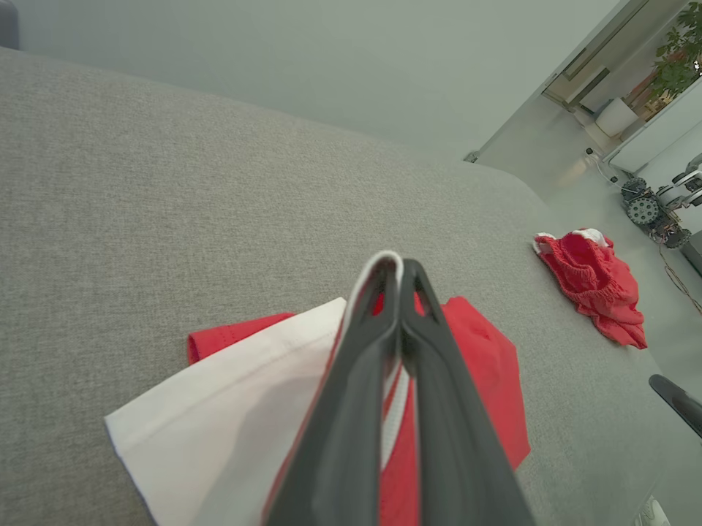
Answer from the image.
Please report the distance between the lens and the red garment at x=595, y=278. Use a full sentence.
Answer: From where the picture was taken, the red garment at x=595, y=278 is about 1.3 feet away.
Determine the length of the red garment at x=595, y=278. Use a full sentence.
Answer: Measured end to end, the red garment at x=595, y=278 is approximately 0.6 feet.
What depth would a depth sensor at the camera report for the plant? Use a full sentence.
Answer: The plant is at a depth of 9.8 feet.
